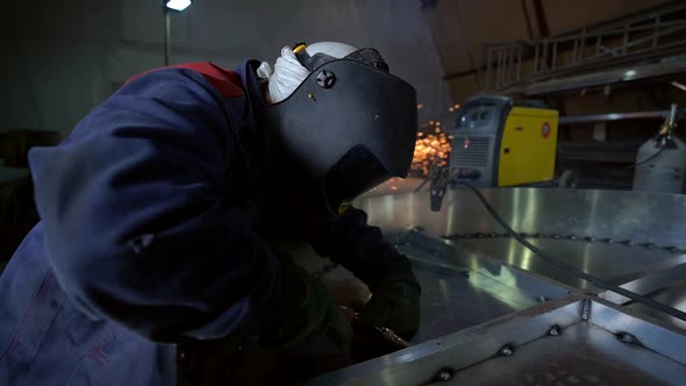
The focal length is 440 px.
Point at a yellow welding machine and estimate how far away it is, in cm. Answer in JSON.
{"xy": [504, 142], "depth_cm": 245.6}
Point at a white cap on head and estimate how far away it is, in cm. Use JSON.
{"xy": [294, 69], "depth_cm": 79.4}
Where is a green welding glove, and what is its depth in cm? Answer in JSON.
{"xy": [305, 312], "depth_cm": 69.8}
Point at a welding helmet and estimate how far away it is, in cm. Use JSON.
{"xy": [340, 131], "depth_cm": 75.3}
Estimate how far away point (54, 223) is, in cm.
48.9
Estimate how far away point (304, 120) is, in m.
0.766
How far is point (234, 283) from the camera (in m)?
0.581
